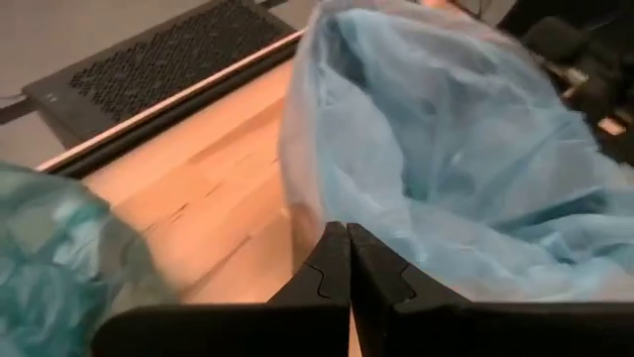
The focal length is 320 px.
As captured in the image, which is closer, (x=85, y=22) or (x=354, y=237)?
(x=354, y=237)

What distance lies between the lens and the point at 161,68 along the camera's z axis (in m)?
0.717

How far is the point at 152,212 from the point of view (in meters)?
0.364

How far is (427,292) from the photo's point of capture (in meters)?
0.061

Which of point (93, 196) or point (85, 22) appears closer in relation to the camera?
point (93, 196)

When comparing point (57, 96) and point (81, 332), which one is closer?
point (81, 332)

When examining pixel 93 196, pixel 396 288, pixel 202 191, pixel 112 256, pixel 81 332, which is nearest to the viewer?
pixel 396 288

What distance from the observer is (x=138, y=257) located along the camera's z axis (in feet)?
0.913

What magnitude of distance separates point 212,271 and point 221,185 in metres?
0.107

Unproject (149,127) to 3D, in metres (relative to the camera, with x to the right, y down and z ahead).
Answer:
(-0.213, -0.068, 0.399)

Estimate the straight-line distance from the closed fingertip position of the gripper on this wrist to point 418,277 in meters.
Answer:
0.044

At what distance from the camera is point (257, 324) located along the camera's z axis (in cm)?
3.5

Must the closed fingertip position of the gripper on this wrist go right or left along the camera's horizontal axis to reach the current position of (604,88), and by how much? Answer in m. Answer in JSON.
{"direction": "right", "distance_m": 0.195}

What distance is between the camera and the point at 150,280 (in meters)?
0.270

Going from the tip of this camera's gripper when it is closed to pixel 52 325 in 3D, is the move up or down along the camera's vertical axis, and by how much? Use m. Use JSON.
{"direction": "down", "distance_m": 0.076}

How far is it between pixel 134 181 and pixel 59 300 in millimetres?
183

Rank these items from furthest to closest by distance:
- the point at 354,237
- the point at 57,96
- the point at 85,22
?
the point at 85,22 > the point at 57,96 > the point at 354,237

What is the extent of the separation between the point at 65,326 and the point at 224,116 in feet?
1.016

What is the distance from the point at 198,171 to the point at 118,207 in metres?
0.097

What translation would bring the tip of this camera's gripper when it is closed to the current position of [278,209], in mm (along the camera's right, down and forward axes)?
(-61, 16, 295)

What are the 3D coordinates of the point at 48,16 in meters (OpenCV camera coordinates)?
(-1.241, -0.754, 1.452)

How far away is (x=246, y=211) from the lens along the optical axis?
392 mm

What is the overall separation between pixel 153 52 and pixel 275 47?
14.74 inches

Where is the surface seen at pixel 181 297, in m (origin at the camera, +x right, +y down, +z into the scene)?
(-0.142, 0.120, 0.328)

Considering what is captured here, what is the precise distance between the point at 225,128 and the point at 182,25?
0.529 meters

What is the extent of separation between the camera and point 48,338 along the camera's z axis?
20.4cm

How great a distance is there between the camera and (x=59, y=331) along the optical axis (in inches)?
8.31
